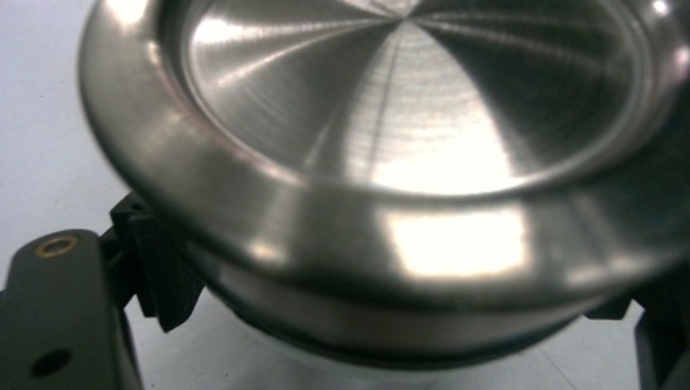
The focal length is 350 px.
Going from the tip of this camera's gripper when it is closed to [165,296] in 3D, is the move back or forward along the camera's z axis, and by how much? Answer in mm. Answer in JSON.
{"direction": "back", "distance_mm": 27}

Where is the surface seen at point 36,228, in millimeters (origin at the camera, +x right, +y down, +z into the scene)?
(-122, 13, 138)

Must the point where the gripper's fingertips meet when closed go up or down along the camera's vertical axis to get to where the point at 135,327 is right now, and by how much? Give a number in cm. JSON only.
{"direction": "down", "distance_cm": 5.2}

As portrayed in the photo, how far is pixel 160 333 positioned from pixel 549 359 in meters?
0.136

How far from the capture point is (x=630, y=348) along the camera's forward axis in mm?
123

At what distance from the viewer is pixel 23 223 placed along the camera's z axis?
139 mm

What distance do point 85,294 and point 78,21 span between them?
7.98 inches

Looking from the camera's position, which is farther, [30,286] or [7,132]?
[7,132]

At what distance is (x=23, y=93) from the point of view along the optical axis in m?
0.168

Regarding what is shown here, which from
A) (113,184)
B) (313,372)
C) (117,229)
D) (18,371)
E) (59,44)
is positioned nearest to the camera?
(18,371)

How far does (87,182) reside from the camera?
0.148 metres

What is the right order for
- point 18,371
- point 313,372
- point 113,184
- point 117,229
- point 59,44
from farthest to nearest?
point 59,44, point 113,184, point 313,372, point 117,229, point 18,371

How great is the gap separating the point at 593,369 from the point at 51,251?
0.158 metres

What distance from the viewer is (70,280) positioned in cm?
6.1

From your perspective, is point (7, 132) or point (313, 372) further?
point (7, 132)

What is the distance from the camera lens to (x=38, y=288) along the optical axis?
5.9 centimetres

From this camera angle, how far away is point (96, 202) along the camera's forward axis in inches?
5.65

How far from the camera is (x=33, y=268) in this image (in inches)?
2.48

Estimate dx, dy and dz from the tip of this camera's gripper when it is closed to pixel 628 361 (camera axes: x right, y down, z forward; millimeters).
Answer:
(93, 62, 13)

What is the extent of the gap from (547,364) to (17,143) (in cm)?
23.2

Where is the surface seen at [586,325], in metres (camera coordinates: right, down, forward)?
(0.087, 0.047, 0.126)

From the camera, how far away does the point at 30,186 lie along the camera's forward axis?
0.480 feet

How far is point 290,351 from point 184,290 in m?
0.049

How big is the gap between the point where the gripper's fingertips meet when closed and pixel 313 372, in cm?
6.6

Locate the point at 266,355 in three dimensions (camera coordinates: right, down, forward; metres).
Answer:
(-0.027, 0.055, 0.121)

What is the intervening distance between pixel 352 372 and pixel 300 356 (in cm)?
2.2

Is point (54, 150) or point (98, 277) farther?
point (54, 150)
